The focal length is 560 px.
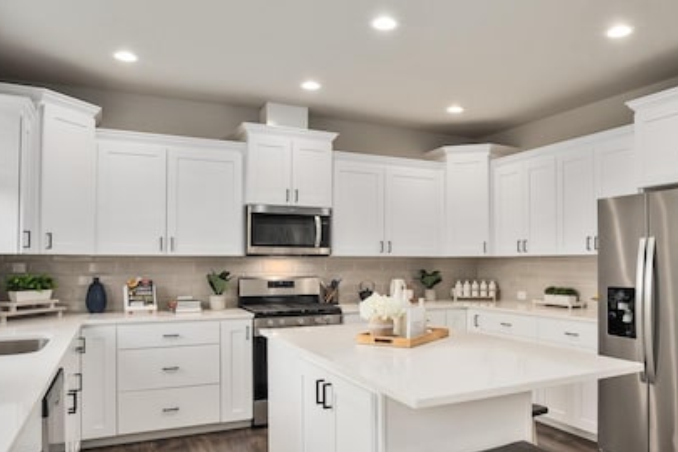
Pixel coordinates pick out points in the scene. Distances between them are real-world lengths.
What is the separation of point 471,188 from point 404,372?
3603mm

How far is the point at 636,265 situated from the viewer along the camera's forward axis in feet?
10.2

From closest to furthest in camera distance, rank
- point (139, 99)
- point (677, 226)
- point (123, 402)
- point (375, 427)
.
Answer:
point (375, 427) → point (677, 226) → point (123, 402) → point (139, 99)

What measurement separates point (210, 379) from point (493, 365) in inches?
110

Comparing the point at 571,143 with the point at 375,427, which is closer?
the point at 375,427

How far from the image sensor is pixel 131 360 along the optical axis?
4087 millimetres

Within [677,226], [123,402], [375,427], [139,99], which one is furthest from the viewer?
[139,99]

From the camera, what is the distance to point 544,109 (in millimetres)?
4882

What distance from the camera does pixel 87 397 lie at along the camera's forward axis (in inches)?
156

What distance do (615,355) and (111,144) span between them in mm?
3840

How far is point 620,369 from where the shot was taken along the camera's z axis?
6.18ft

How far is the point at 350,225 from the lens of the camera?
16.7 ft

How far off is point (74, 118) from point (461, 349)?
3.21 metres

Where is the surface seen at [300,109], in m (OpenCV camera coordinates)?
(-0.31, -1.00, 4.93)

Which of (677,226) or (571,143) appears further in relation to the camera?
(571,143)

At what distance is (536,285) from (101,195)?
3.72m

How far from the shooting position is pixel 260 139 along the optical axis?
4.74 m

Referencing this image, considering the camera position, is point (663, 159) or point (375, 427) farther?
point (663, 159)

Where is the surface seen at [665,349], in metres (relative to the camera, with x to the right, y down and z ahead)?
(1.85, 0.70, 2.94)

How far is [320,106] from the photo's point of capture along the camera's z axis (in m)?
4.99

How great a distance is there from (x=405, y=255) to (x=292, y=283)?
3.65ft

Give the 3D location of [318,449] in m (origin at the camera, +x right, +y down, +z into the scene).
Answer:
(-0.08, 0.99, 2.45)

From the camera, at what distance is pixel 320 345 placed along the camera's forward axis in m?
2.55
